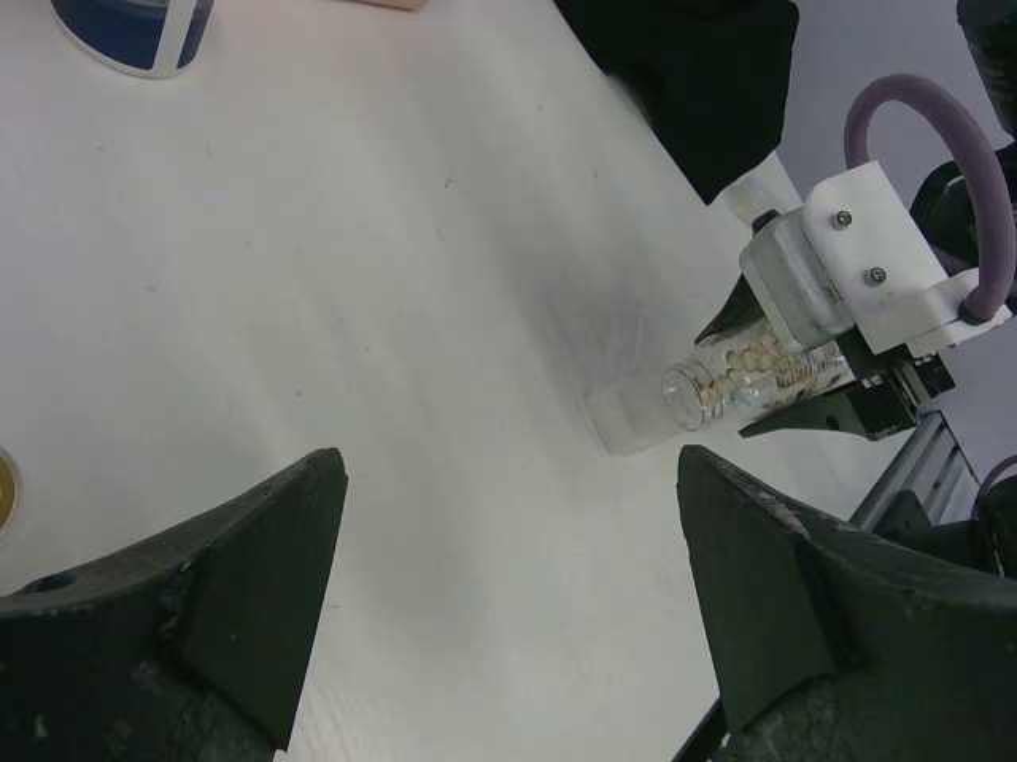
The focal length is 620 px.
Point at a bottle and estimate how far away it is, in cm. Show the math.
Location: (739, 377)
Edge pixels: (701, 344), (731, 419)
Span in pixels = √((731 - 701)² + (419 - 344)²) = 81 px
Physical span ≈ 4.2 cm
Distance = focal length × physical span / span in pixels = 620 × 4.2 / 81 = 32.1 cm
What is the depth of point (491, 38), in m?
0.412
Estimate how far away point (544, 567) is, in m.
0.279
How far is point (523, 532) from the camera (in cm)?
27.8
